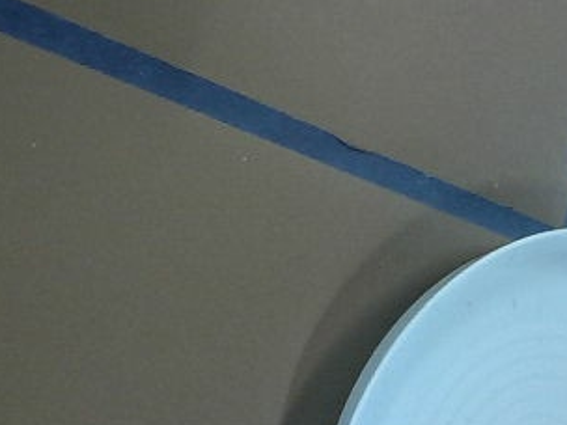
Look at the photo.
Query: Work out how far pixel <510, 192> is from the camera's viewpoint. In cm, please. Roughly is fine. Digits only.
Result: 30
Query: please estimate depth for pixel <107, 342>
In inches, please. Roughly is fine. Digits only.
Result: 10
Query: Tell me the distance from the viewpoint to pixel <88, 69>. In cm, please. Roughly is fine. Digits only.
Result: 24
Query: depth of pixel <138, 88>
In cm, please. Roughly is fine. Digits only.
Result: 25
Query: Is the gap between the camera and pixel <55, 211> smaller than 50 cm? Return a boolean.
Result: True
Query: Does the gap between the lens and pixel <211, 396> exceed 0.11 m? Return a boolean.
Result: True
